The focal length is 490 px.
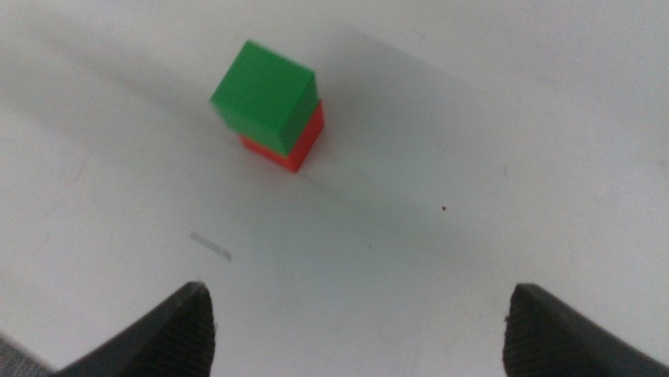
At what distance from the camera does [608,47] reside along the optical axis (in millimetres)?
432

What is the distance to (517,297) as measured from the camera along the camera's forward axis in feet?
0.373

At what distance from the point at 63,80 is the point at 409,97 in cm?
30.9

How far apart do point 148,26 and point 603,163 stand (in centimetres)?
41.1

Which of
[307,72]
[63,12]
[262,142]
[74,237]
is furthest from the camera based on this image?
[63,12]

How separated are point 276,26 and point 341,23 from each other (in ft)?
0.189

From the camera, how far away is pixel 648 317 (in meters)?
0.371

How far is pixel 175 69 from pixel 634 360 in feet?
1.374

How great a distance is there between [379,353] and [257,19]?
301 millimetres

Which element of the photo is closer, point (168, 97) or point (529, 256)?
point (529, 256)

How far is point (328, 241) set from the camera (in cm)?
39.0

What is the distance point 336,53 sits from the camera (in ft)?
1.403

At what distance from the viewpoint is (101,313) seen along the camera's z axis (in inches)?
14.94

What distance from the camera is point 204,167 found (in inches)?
16.17

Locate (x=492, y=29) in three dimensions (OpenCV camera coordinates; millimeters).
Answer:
(142, -143, 439)

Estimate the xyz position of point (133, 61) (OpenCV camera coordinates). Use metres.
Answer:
(-0.179, -0.113, 0.435)

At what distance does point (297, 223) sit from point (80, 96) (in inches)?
8.98

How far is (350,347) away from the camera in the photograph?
14.44 inches

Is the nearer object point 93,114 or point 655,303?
point 655,303

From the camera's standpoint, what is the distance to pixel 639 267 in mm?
381

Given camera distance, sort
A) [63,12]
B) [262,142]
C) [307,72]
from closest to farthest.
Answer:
[307,72], [262,142], [63,12]

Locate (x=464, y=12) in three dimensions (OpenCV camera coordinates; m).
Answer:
(0.118, -0.160, 0.444)
